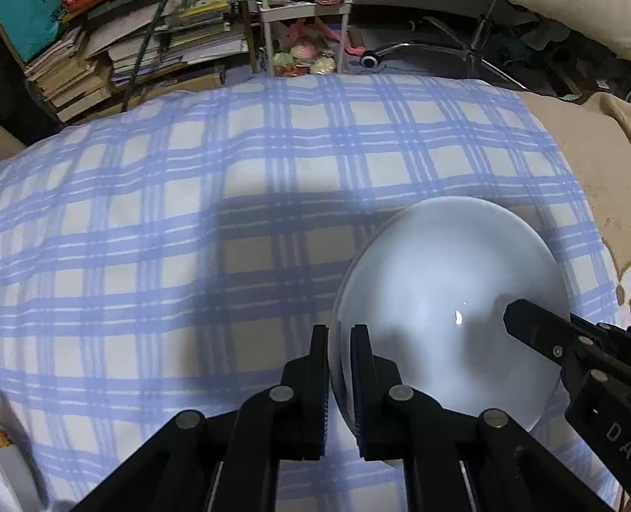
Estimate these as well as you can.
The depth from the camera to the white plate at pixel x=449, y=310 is 14.7 cm.
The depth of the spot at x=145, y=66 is 65.4 cm.
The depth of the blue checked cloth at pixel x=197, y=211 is 19.6 cm.
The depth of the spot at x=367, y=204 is 19.8 cm.
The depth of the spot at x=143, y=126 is 22.6 cm.
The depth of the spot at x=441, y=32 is 85.6 cm.
